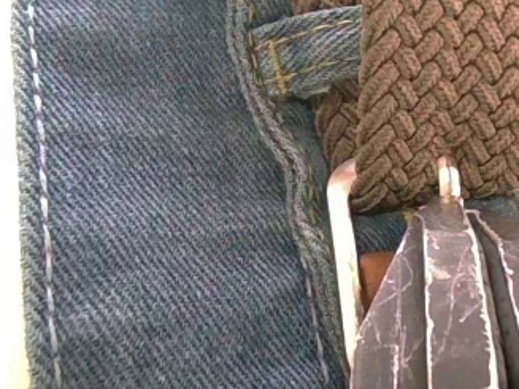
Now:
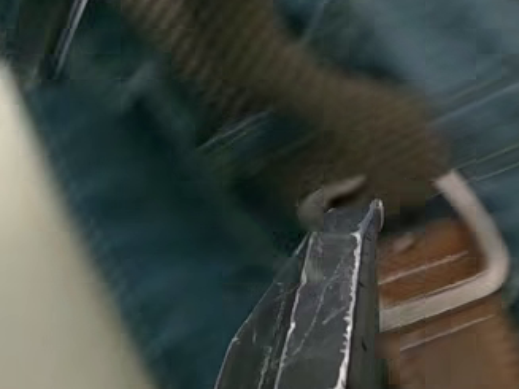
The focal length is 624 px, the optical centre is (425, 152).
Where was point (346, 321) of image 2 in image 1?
on the gripper
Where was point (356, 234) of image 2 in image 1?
on the gripper
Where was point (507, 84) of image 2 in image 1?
out of view
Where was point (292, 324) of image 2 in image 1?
on the gripper
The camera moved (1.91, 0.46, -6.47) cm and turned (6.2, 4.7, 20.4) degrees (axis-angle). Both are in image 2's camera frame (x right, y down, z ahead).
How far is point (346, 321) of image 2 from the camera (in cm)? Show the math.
Match in image 1: it moves with the camera, so can't triangulate
Depth ~ 6.6 cm
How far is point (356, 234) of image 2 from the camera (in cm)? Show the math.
Match in image 1: it moves with the camera, so can't triangulate
Depth ~ 8.1 cm
